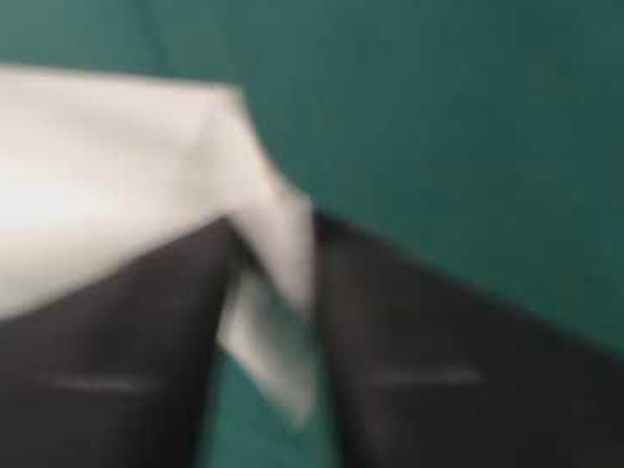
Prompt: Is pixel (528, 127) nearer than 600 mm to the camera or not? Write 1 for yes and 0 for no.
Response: 1

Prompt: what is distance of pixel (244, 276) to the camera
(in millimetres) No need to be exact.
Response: 146 mm

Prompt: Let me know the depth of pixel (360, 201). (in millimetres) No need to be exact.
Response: 279 mm

